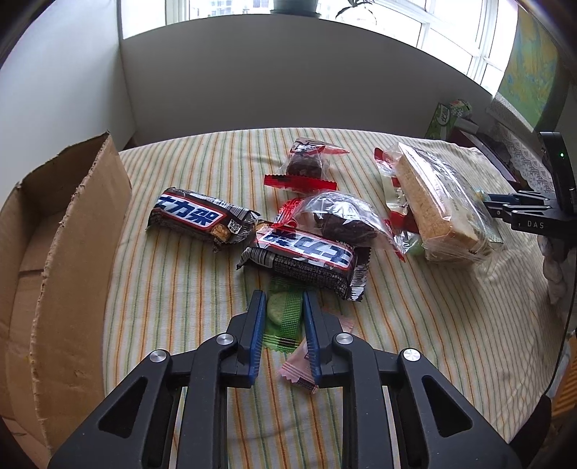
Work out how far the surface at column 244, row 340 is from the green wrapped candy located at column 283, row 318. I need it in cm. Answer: Approximately 4.2 centimetres.
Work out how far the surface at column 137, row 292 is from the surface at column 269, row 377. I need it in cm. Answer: Approximately 9.7 centimetres.
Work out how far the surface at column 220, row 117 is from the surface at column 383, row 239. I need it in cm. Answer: Approximately 65.3 centimetres.
